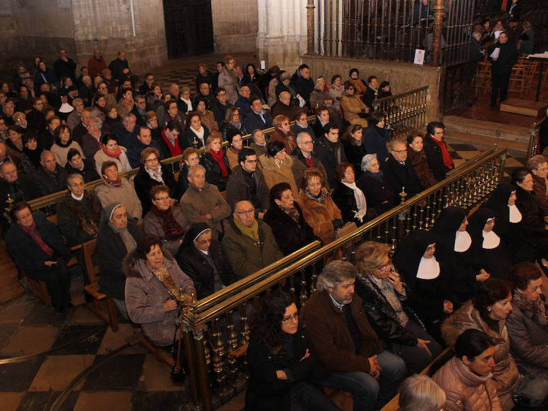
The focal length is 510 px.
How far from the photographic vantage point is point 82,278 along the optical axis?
6.36 metres

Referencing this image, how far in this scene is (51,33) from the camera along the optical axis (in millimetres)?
19417

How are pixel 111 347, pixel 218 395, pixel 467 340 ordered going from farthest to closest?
pixel 111 347
pixel 218 395
pixel 467 340

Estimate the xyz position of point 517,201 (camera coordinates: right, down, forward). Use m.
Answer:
(2.92, -0.05, 6.09)

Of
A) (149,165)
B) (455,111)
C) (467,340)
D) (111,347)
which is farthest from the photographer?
(455,111)

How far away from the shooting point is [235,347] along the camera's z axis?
3.96 meters

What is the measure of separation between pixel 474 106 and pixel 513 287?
9377mm

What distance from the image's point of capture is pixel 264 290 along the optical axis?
13.3ft

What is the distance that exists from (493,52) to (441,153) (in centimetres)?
639

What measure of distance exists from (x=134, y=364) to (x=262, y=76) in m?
10.4

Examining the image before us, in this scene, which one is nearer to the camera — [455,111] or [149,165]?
[149,165]

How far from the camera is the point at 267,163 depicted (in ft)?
21.0

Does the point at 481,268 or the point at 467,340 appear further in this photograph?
the point at 481,268

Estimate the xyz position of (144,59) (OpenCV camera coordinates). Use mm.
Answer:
(-4999, -5625, 19741)

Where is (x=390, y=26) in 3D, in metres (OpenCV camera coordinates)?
(2.85, -4.38, 12.47)

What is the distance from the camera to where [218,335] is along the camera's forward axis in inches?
147

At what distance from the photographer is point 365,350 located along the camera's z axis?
13.1 feet

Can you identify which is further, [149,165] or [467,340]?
[149,165]

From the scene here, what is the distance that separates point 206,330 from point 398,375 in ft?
5.20

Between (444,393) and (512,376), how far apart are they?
1241 millimetres

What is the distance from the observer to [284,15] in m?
16.0

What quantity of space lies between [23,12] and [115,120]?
14859 millimetres

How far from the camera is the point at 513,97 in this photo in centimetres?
1326
